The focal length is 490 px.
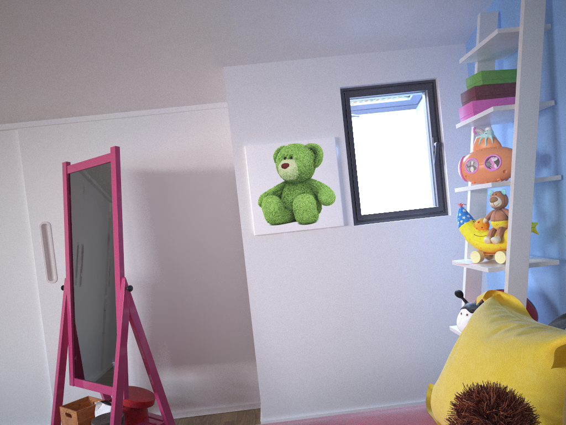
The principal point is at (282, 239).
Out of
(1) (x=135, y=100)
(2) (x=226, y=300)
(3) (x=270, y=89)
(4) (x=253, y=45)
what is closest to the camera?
(4) (x=253, y=45)

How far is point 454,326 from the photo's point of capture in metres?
2.10

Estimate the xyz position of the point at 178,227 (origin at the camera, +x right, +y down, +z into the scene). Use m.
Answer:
(-0.60, -0.07, 2.78)

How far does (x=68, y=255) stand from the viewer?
2.49 m

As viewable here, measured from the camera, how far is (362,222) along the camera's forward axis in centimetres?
249

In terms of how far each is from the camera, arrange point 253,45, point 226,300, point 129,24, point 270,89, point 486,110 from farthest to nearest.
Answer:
point 226,300, point 270,89, point 253,45, point 129,24, point 486,110

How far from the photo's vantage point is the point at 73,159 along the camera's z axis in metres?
2.74

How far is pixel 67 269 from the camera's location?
98.2 inches

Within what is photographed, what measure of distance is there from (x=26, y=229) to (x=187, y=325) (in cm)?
106

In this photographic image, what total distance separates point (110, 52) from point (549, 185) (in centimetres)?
191

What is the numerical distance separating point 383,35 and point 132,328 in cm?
178

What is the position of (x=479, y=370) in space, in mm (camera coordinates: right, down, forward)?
(431, 287, 1073)

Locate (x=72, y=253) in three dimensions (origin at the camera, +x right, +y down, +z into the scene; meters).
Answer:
(-1.07, 0.07, 2.48)

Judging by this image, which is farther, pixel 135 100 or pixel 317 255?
pixel 135 100

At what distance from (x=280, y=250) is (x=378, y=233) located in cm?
50

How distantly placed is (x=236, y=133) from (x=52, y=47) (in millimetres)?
873

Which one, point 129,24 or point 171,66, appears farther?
point 171,66

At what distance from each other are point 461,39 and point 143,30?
151 centimetres

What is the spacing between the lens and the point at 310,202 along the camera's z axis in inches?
95.3

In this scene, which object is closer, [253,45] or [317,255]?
[253,45]

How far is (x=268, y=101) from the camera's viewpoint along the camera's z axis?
2411 millimetres

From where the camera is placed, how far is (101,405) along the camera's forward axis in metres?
2.38

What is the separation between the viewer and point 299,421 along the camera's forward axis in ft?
5.04
